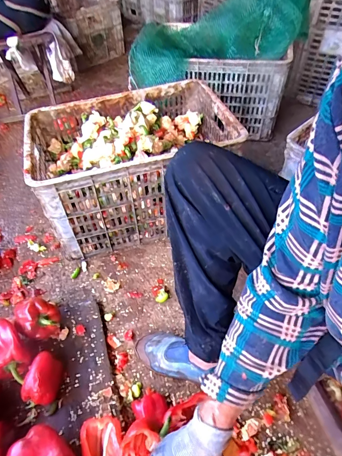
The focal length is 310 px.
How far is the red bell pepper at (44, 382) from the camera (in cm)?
63.6
